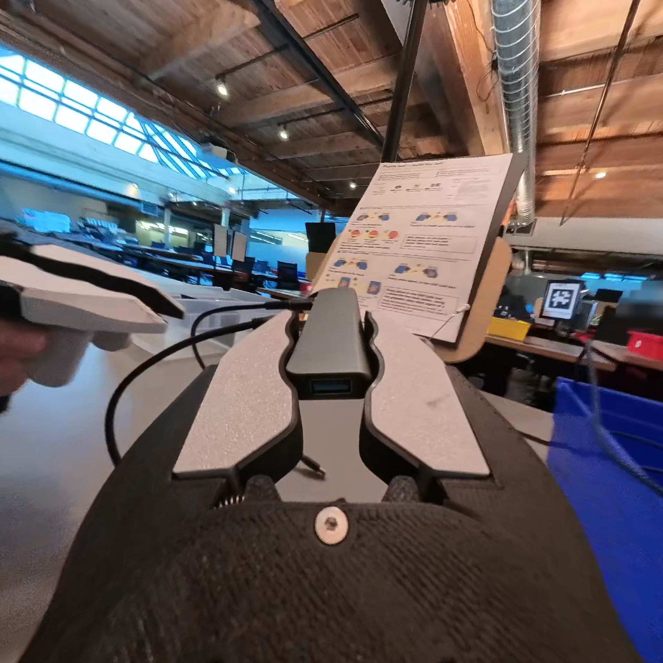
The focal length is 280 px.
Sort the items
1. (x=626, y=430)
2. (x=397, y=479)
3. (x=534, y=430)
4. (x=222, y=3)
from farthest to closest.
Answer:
(x=222, y=3), (x=534, y=430), (x=626, y=430), (x=397, y=479)

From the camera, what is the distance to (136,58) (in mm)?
3896

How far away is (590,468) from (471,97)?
3736 millimetres

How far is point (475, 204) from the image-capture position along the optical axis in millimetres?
510

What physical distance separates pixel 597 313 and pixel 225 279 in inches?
168.13

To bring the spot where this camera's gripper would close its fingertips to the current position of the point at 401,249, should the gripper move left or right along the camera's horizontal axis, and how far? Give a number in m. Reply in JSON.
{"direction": "right", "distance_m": 0.132}

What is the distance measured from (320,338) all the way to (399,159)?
5.867m

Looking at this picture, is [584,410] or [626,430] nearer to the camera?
[584,410]

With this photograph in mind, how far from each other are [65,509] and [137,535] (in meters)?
0.198

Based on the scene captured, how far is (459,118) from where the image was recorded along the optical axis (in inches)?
121.55

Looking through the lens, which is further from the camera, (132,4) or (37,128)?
(37,128)

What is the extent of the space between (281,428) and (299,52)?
3933 millimetres

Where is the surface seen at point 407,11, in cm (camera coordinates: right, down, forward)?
(44.1, -186.3, 161.8)

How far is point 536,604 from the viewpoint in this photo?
0.041m

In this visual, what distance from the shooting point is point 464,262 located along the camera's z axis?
46.3 cm

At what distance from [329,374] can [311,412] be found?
11.29 inches

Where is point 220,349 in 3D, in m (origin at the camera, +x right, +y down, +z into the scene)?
(-0.212, 0.035, 0.530)

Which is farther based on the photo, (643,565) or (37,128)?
(37,128)

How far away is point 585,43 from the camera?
2253mm

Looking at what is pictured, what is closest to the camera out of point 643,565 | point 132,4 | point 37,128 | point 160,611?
point 160,611

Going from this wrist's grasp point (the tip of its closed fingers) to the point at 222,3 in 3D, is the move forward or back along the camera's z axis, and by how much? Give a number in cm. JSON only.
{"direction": "forward", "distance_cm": 272.9}

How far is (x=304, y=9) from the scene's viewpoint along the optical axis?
9.184ft

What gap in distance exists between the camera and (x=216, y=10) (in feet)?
9.624

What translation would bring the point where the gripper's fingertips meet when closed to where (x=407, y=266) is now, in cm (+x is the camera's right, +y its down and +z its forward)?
(13.7, -11.1, 36.0)

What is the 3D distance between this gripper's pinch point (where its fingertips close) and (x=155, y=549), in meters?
0.111

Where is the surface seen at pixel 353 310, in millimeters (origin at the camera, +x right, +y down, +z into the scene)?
(10, -10, 132)

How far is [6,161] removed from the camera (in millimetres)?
4795
